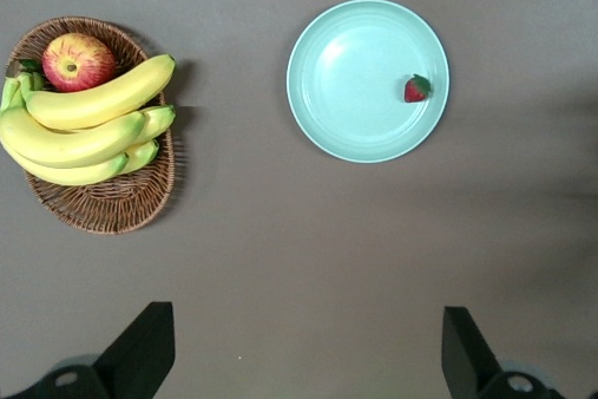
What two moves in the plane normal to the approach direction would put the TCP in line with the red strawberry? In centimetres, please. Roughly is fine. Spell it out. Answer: right eleven centimetres, then up twelve centimetres
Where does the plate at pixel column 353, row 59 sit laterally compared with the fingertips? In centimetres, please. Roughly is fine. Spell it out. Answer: right three centimetres
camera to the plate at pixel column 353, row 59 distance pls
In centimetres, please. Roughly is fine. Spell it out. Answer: fifty-seven centimetres
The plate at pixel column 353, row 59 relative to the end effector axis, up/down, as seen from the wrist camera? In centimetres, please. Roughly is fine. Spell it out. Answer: up fifteen centimetres
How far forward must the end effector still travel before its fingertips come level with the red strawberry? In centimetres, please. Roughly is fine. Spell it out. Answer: forty centimetres
